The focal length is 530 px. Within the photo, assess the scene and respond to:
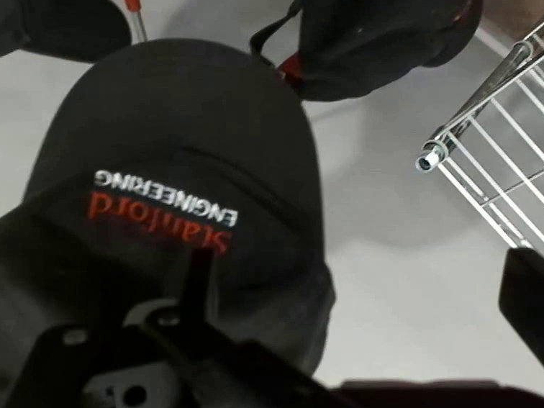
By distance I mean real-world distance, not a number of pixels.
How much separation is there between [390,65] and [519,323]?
35.8cm

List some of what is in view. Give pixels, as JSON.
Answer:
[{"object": "black cap", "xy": [180, 111]}]

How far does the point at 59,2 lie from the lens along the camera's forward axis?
0.406 metres

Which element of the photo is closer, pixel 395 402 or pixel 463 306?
pixel 395 402

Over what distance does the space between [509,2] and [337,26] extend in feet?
3.852

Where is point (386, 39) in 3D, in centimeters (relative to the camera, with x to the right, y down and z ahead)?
(9.5, -13.7, 44.5)

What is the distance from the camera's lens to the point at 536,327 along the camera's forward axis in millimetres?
141

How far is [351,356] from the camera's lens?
773 mm

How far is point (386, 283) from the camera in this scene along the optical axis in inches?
34.05

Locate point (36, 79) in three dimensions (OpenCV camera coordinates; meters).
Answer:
(-0.389, -0.205, 0.871)

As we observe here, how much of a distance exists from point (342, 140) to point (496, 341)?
1.469ft

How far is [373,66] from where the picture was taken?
453 millimetres

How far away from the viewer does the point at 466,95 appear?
1240 mm

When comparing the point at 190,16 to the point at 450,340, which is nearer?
the point at 450,340

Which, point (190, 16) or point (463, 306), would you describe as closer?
point (463, 306)

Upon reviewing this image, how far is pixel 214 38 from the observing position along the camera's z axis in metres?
1.066

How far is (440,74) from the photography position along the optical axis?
1.253m

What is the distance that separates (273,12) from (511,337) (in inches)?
32.04
